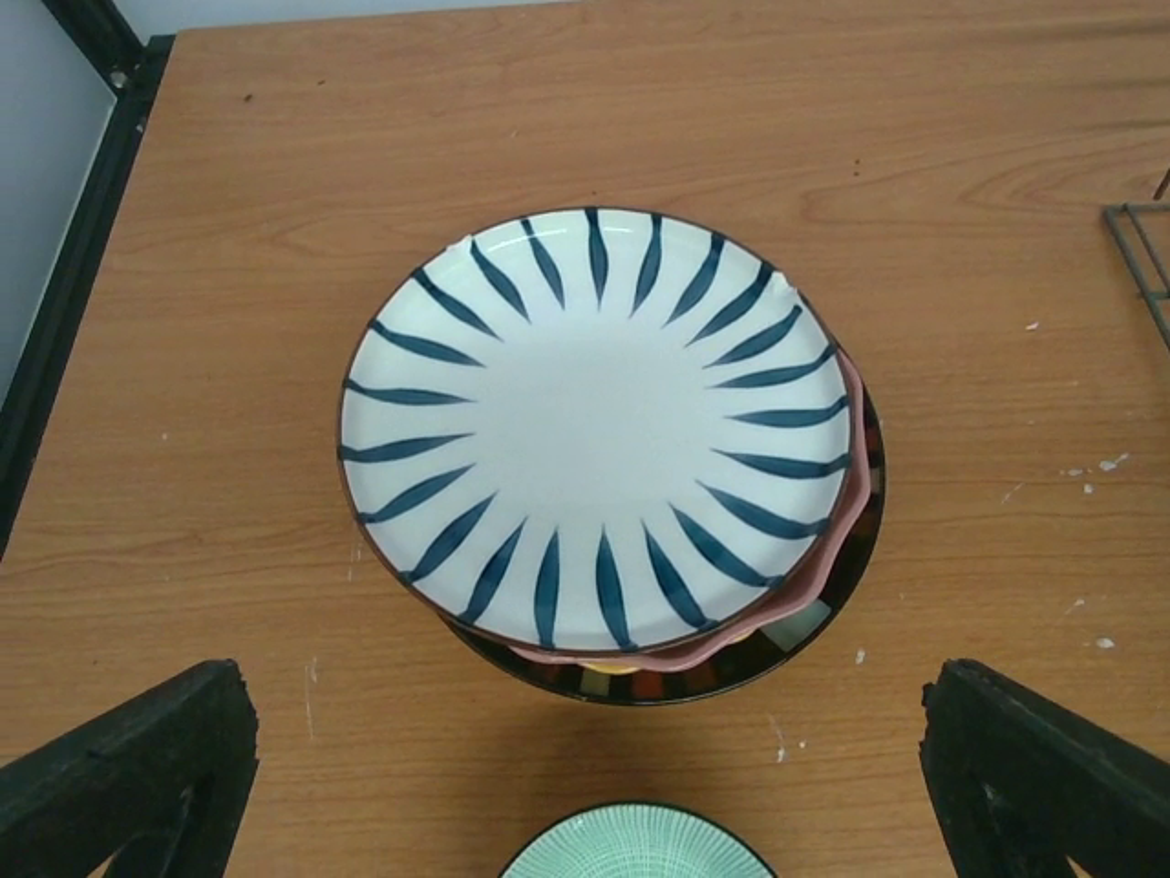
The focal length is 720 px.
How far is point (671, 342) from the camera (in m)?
0.307
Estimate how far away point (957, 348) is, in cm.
36.5
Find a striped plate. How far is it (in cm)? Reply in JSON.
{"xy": [595, 447], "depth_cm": 28.7}
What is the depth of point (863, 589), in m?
0.317
